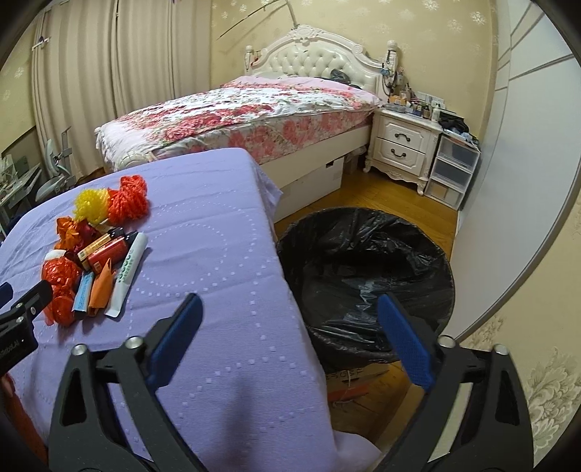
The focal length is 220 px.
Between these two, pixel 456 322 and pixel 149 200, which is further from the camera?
pixel 456 322

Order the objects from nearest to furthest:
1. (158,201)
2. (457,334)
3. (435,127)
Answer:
(158,201), (457,334), (435,127)

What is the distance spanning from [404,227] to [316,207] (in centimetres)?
100.8

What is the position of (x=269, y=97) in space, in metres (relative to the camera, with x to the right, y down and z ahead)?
(-0.119, -0.750, 1.058)

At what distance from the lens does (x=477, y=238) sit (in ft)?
2.196

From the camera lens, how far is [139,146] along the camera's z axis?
501 millimetres

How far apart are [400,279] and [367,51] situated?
83.53 inches

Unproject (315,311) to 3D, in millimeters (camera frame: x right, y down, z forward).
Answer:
(40, 126, 352)

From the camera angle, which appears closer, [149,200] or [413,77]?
[149,200]

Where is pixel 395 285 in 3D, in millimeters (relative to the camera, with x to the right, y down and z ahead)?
(182, 89, 355)

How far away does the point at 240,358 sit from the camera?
133 millimetres

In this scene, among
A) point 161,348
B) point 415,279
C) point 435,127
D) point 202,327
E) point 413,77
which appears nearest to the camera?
point 161,348

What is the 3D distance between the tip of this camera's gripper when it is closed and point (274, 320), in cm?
4.1

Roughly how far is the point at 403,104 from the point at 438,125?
1.197 ft

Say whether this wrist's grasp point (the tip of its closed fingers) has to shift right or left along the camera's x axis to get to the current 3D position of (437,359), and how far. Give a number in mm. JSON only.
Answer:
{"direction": "right", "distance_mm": 50}

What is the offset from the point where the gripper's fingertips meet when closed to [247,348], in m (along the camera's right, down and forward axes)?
(-0.032, 0.042, 0.010)

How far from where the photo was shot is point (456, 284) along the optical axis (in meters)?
0.703

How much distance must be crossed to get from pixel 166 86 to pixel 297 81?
5.909 ft

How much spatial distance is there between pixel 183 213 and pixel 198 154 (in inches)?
8.61

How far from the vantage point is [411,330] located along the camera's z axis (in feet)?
0.242

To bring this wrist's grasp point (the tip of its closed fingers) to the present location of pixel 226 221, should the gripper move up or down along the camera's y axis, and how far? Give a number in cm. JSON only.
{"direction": "up", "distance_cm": 5.1}

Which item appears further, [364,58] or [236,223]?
[364,58]

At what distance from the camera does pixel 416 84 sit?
137.8cm

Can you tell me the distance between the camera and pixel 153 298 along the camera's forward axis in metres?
0.163

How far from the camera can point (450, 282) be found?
260 millimetres

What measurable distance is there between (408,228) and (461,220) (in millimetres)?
1300

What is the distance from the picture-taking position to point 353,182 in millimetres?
1611
